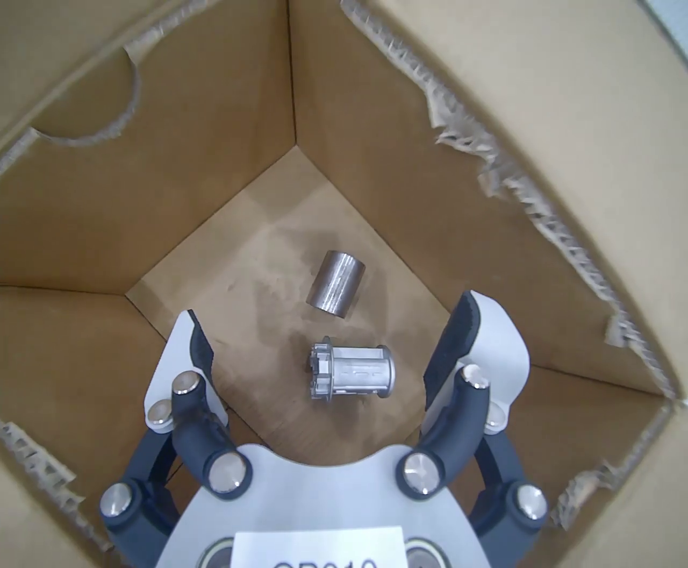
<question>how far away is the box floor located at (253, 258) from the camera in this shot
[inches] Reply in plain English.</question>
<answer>Measured from the camera, the box floor located at (253, 258) is 9.6 inches away.</answer>
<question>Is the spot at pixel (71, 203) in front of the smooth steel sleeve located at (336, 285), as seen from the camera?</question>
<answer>Yep.</answer>
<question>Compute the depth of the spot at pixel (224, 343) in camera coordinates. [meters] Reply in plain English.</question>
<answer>The spot at pixel (224, 343) is at a depth of 0.236 meters.</answer>
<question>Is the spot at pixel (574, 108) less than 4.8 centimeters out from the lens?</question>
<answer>Nope.</answer>
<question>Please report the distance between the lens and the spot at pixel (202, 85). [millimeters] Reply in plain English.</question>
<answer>In camera coordinates, the spot at pixel (202, 85) has a depth of 131 millimeters.</answer>
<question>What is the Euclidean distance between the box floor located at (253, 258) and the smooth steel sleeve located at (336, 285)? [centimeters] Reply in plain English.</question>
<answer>The smooth steel sleeve located at (336, 285) lies at a distance from the box floor located at (253, 258) of about 8.5 centimeters.</answer>
